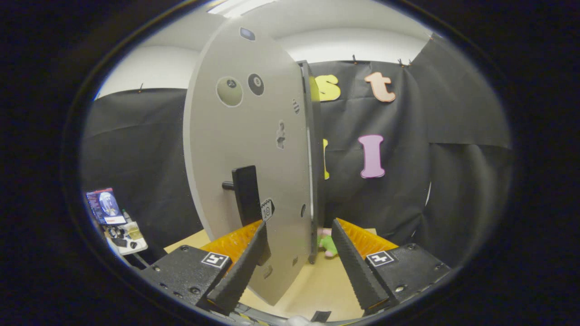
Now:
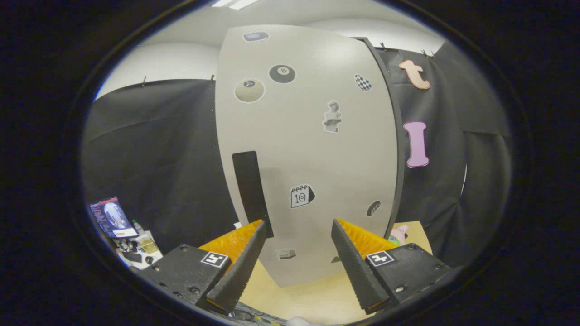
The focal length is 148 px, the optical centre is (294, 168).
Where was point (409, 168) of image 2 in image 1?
[363, 178]
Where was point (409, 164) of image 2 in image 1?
[363, 175]
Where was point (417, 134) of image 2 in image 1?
[373, 146]
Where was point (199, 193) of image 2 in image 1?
[180, 191]
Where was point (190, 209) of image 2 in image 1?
[171, 204]
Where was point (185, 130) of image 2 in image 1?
[172, 136]
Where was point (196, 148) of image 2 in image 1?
[180, 151]
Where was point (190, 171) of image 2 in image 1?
[174, 171]
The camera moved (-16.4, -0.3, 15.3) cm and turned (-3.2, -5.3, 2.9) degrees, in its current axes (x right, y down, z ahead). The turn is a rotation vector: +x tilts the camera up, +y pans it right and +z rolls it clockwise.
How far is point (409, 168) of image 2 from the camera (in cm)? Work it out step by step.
In image 1: (363, 178)
Lens distortion: too large to triangulate
Depth ≈ 75.8 cm
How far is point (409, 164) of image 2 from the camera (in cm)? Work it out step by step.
In image 1: (363, 175)
Lens distortion: too large to triangulate
Depth ≈ 74.4 cm
